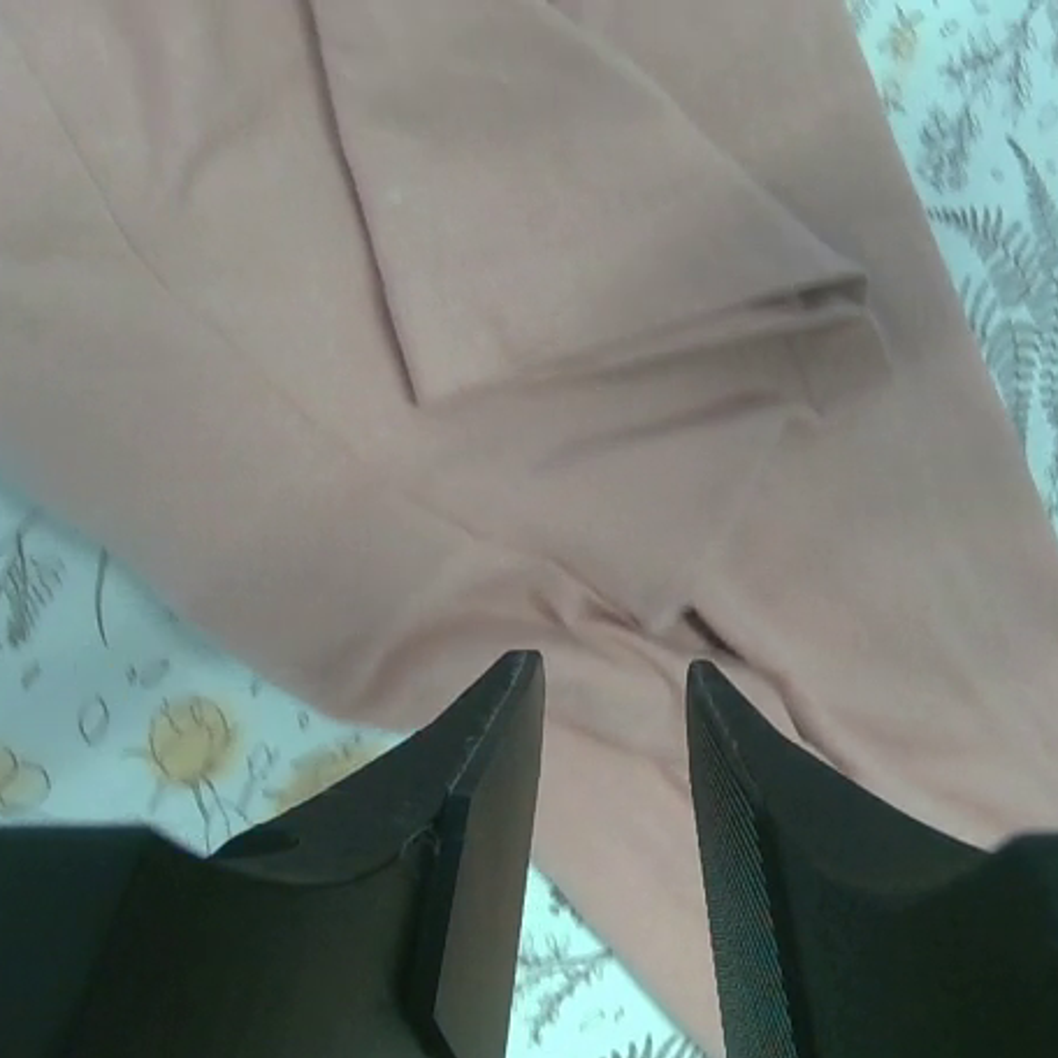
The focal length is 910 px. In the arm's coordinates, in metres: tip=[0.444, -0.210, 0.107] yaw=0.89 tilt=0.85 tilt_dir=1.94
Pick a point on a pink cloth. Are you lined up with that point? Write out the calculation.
Pink cloth: pixel (444, 335)
Spot straight below the gripper: (448, 590)
Offset right in the picture ≈ 0.002 m
Offset up in the picture ≈ 0.060 m
Picture right, in the arm's axes = (cos(yaw), sin(yaw)) = (cos(0.89), sin(0.89)) = (0.629, 0.777)
Picture up, in the arm's axes = (-sin(yaw), cos(yaw)) = (-0.777, 0.629)
Move = offset right * picture right + offset up * picture up = 0.002 * (0.629, 0.777) + 0.060 * (-0.777, 0.629) = (-0.045, 0.039) m
Goal = tip + move = (0.444, -0.210) + (-0.045, 0.039) = (0.399, -0.171) m
Distance to move = sqrt((-0.045)^2 + 0.039^2) = 0.060 m
Lined up (within 0.02 m)? 0.060 >= 0.02, so no
